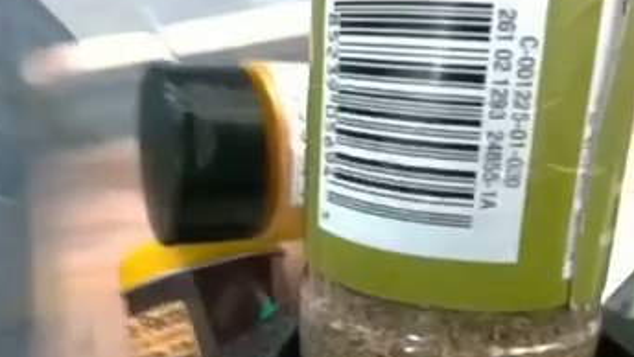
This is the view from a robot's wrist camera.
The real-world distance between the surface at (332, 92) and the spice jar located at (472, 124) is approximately 1.9 centimeters.
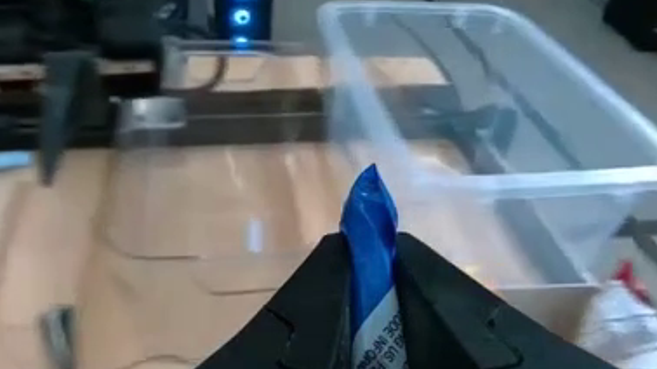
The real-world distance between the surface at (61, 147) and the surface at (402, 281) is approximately 29.4 centimeters.
